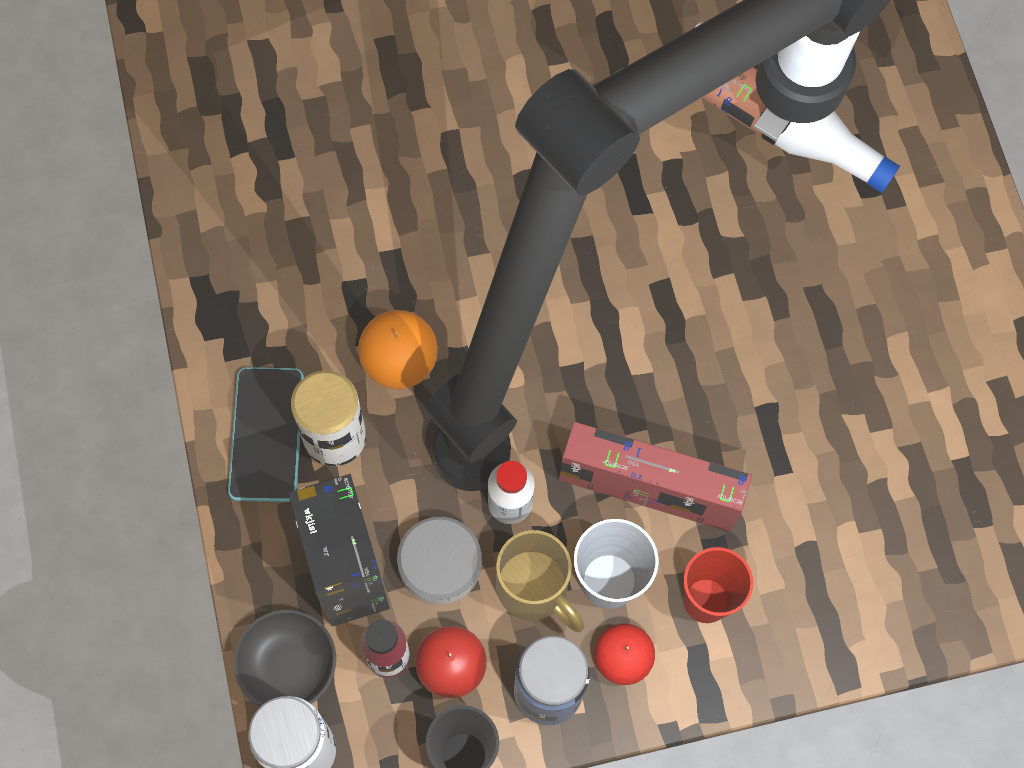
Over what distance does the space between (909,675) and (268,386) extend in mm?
724

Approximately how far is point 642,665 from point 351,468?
0.37m

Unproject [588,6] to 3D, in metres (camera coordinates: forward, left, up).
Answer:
(1.878, -0.089, 0.438)

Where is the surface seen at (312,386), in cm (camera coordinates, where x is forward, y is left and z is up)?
(159.3, 19.6, -0.2)

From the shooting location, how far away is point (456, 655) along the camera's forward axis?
5.139 feet

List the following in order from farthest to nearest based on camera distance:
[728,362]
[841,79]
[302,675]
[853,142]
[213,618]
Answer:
[213,618] > [728,362] > [302,675] > [853,142] > [841,79]

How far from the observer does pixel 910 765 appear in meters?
2.42

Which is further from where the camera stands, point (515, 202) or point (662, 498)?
point (515, 202)

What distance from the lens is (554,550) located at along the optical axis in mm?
1622

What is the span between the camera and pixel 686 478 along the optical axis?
63.16 inches

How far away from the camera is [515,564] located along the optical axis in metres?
1.66

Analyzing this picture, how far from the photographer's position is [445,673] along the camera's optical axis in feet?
5.13

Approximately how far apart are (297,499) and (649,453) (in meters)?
0.35

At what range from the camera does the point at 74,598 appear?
2.48 meters

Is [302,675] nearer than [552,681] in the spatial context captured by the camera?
No

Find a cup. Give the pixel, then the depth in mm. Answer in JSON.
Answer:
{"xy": [462, 739], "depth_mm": 1600}

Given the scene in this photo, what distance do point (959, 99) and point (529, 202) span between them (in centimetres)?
81.6

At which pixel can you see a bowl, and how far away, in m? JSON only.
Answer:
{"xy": [284, 657], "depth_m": 1.624}

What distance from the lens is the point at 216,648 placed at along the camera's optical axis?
2.46m
